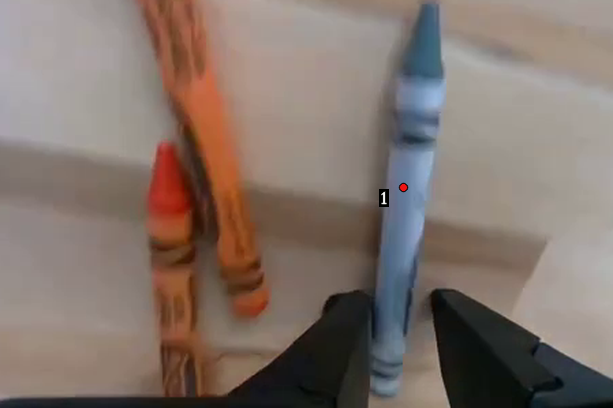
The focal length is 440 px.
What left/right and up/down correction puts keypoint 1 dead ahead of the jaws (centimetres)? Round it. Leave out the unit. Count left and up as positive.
0, 3
